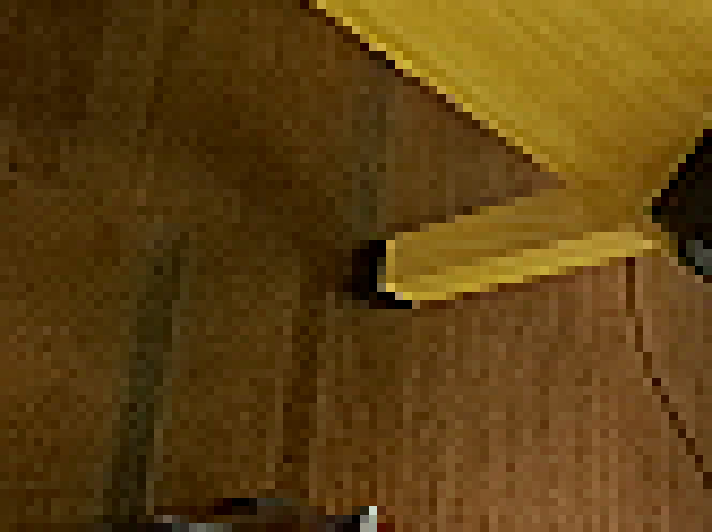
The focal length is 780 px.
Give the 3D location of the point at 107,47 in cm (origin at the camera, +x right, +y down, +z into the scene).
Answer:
(-29.0, -26.1, 97.0)

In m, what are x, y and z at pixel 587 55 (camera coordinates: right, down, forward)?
(0.088, -0.081, 0.285)

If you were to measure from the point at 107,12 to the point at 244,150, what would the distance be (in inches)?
9.07

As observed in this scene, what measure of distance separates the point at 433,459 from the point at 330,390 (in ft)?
0.74

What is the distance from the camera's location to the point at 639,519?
156.4cm

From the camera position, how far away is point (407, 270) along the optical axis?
107.3 centimetres

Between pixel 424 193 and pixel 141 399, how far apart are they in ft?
1.86

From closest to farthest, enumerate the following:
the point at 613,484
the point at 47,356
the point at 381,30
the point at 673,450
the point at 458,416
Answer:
the point at 381,30
the point at 47,356
the point at 458,416
the point at 613,484
the point at 673,450

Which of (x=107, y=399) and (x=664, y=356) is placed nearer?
(x=107, y=399)

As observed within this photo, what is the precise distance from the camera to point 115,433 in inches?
36.03

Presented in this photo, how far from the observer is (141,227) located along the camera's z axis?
0.97 m

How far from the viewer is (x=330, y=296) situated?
1.13 m

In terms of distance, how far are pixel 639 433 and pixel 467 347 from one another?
22.22 inches

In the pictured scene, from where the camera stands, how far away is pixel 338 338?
113.2cm

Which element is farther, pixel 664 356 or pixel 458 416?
pixel 664 356

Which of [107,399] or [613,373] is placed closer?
[107,399]

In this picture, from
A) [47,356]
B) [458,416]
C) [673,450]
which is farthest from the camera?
[673,450]

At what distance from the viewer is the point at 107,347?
923 mm

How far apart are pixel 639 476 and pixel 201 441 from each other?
100.7 centimetres

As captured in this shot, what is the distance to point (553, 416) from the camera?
1432mm

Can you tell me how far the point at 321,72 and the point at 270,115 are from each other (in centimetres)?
12.8

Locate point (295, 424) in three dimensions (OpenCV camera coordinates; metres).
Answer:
(-0.074, 0.208, 1.069)

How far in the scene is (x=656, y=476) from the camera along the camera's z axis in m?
1.64
